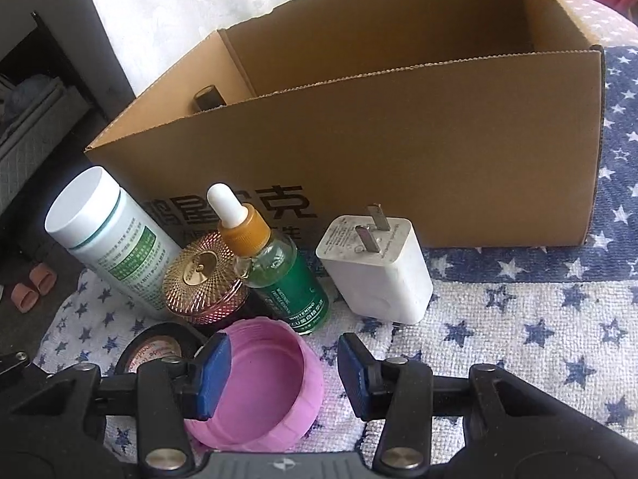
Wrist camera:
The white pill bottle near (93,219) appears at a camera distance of 19.8 cm.
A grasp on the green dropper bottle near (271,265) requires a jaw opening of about 2.8 cm.
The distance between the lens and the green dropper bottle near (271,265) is 17.9 cm.
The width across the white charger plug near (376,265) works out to 4.1 cm.
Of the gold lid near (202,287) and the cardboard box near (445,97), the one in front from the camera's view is the cardboard box.
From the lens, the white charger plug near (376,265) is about 15.8 cm away.
